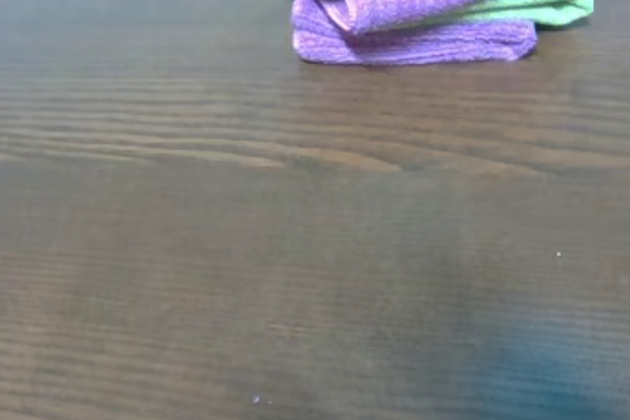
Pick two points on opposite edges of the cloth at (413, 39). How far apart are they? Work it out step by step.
Actual size ~ 14.3 cm
Opposite edges: (294, 26), (526, 53)
Size in pixels = sqrt((526 - 294)**2 + (53 - 26)**2) = 234 px
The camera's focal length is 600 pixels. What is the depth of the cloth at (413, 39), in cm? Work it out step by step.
Distance = focal length * actual size / size in pixels = 600 * 14.3 / 234 = 36.7 cm
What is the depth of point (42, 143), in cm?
34.9
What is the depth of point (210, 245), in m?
0.287
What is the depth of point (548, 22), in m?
0.372
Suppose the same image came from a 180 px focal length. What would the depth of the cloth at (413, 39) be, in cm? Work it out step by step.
Distance = focal length * actual size / size in pixels = 180 * 14.3 / 234 = 11.0 cm
